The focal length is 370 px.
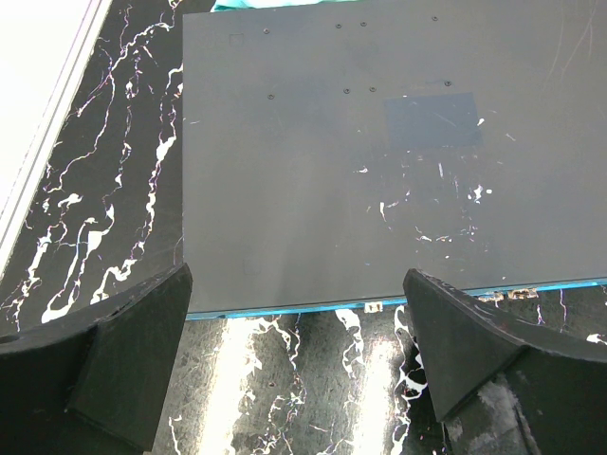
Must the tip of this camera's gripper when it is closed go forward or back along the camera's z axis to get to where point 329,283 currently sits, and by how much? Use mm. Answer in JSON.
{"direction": "forward", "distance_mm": 139}

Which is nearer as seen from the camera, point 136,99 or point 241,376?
point 241,376

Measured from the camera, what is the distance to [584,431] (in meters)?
0.062

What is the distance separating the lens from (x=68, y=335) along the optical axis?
0.251 feet

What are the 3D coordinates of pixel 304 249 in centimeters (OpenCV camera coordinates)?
(0.0, 1.5, 29.5)

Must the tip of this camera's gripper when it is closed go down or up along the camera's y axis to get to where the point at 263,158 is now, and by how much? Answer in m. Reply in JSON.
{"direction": "up", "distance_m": 0.081}

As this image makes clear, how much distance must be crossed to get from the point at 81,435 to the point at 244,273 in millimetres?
215

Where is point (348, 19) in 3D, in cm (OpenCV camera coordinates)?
(4.1, -20.1, 34.8)

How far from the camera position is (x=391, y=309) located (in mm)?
325

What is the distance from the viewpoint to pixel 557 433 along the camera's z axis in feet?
0.221

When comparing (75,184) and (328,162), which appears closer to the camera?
(328,162)

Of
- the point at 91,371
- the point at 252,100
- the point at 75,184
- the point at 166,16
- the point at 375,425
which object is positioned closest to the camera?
the point at 91,371

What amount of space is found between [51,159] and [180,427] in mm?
284

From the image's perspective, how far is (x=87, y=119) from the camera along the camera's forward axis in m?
0.375

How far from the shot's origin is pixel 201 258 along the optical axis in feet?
0.964

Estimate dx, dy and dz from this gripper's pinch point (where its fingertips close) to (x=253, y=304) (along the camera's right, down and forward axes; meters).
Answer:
(-0.037, 0.037, 0.136)

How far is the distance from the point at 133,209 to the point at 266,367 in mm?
193

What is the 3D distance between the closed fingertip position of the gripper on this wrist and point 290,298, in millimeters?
141

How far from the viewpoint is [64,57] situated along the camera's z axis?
1.292ft

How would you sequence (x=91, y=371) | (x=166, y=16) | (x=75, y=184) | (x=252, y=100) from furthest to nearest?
(x=166, y=16) > (x=75, y=184) > (x=252, y=100) > (x=91, y=371)

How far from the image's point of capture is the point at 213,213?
0.993 ft

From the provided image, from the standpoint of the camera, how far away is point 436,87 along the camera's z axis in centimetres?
32.9

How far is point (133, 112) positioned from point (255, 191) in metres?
0.175

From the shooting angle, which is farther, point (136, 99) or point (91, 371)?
point (136, 99)

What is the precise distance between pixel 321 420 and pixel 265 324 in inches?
3.59

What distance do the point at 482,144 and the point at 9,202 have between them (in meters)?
0.444

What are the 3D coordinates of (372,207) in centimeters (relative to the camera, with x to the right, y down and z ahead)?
(5.5, -2.0, 30.3)
